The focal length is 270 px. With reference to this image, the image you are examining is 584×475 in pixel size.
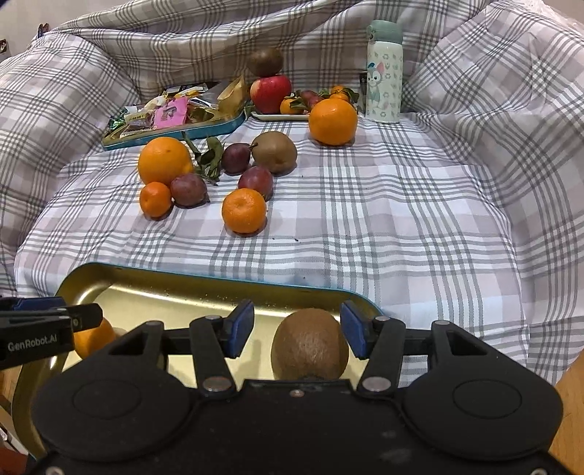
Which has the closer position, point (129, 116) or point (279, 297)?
point (279, 297)

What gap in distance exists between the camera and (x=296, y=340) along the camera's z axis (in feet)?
0.538

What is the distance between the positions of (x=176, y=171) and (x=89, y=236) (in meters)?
0.142

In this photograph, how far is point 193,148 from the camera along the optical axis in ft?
1.009

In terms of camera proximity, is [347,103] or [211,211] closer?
[211,211]

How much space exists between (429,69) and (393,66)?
0.256 ft

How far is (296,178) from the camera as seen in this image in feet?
1.045

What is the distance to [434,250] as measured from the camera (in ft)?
0.771

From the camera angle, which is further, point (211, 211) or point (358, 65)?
point (358, 65)

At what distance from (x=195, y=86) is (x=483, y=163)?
57.2 centimetres

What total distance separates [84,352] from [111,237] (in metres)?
0.148

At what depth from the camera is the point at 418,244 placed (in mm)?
241

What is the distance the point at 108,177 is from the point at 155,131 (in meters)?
0.115

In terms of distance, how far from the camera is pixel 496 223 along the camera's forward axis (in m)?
0.247

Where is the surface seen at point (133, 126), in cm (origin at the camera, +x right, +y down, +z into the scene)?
(-30.3, -20.7, 40.1)

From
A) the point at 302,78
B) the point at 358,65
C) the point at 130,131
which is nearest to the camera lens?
the point at 130,131

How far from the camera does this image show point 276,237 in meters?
0.256

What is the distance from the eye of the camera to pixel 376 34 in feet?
1.128

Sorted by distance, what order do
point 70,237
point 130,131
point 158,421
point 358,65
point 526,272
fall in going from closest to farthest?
point 158,421
point 526,272
point 70,237
point 130,131
point 358,65

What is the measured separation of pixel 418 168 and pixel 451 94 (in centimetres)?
16.2

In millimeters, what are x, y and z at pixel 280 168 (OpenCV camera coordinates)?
(-21, -85, 316)

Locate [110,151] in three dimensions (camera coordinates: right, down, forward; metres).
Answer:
(-0.360, -0.169, 0.407)

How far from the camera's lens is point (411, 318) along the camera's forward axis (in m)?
0.199
